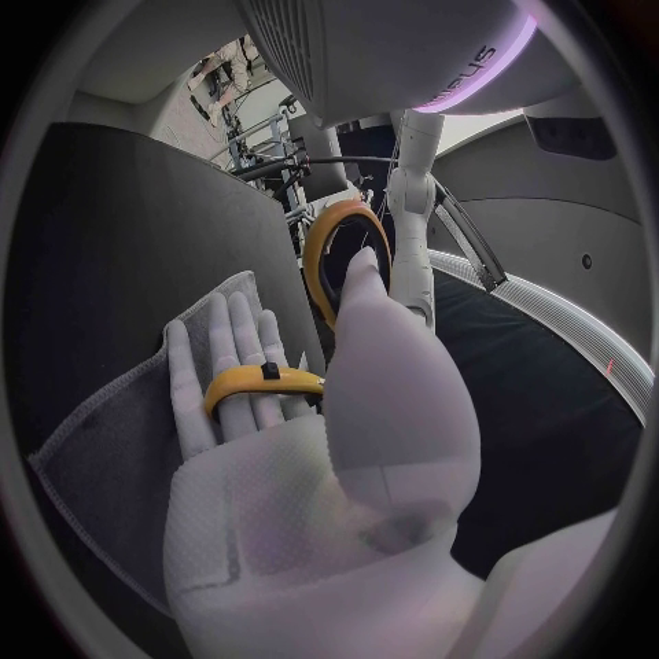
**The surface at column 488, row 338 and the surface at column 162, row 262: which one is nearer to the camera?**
surface at column 162, row 262

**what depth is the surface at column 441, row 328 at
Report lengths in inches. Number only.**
57

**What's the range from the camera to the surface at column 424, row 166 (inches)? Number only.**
13

